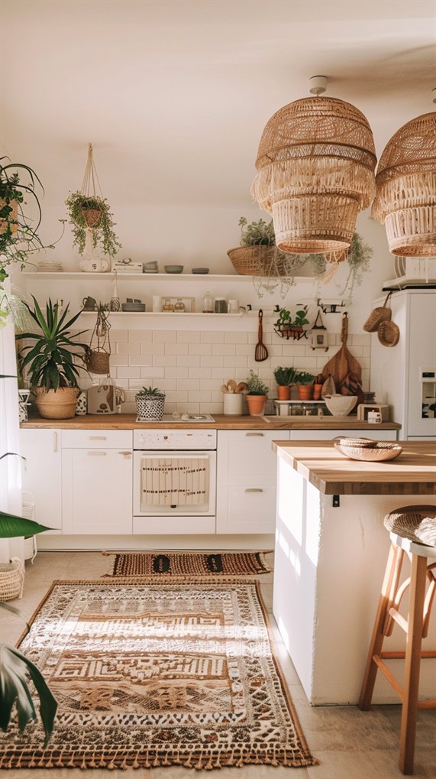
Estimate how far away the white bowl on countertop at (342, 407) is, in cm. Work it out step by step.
Endpoints: (324, 401), (357, 401)
Real size ≈ 27.6 cm
Size in the image = 357 - 324 = 33 px
Focal length ≈ 600 px
Distance = focal length × real size / size in the image = 600 × 27.6 / 33 = 501.8 cm
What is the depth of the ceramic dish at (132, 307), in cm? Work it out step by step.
Endpoints: (121, 307), (145, 307)
Real size ≈ 20.0 cm
Size in the image = 145 - 121 = 24 px
Distance = focal length × real size / size in the image = 600 × 20.0 / 24 = 500.0 cm
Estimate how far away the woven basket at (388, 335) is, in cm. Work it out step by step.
Endpoints: (390, 319), (390, 348)
Real size ≈ 22.4 cm
Size in the image = 348 - 319 = 29 px
Distance = focal length × real size / size in the image = 600 × 22.4 / 29 = 463.4 cm
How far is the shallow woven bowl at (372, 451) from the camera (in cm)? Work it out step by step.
Endpoints: (335, 446), (402, 451)
Real size ≈ 31.4 cm
Size in the image = √((402 - 335)² + (451 - 446)²) = 67 px
Distance = focal length × real size / size in the image = 600 × 31.4 / 67 = 281.2 cm
